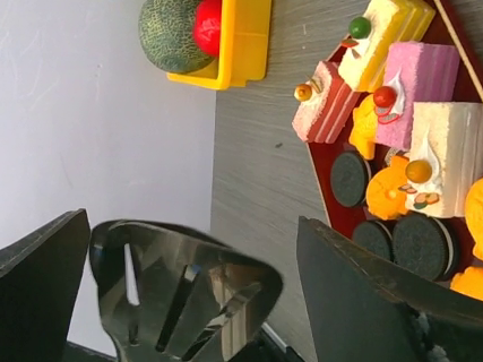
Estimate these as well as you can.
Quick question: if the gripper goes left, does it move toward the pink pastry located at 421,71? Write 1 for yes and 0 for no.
0
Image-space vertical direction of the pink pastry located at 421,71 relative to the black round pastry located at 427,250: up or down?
up
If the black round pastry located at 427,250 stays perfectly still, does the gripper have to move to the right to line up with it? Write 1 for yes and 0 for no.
1
